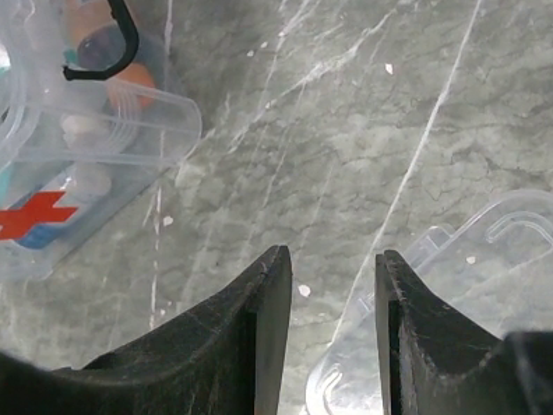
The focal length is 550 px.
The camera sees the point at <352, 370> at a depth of 29.5 centimetres.
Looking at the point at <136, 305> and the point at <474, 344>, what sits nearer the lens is the point at <474, 344>.
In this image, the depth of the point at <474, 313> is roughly 25.8 centimetres.
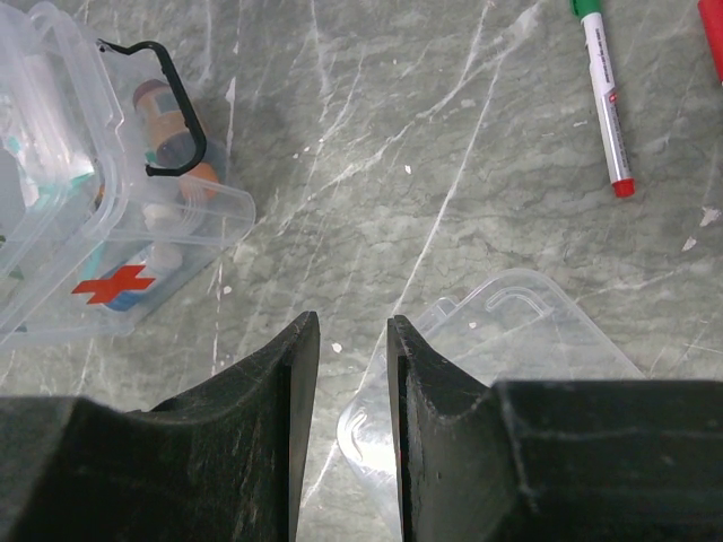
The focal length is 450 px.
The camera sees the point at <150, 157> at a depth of 33.2 centimetres.
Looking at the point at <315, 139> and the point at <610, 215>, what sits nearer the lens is the point at <610, 215>.
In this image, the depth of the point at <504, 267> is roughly 26.0 centimetres.
